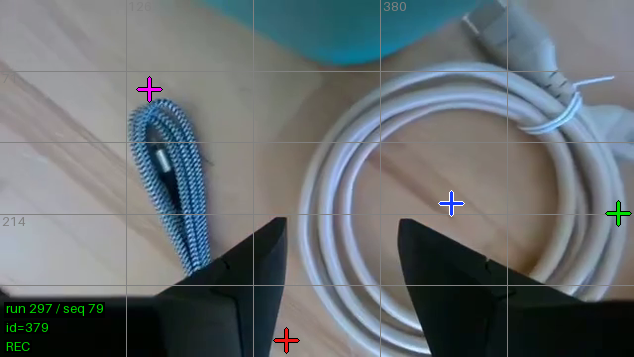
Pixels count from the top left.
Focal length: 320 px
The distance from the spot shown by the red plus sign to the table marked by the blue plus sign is 10.3 cm.
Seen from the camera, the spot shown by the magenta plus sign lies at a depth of 14.8 cm.
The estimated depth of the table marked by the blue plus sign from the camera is 15.2 cm.
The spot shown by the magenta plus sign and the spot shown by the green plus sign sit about 21.9 cm from each other.
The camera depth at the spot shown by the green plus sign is 14.2 cm.
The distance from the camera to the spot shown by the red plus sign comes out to 15.7 cm.
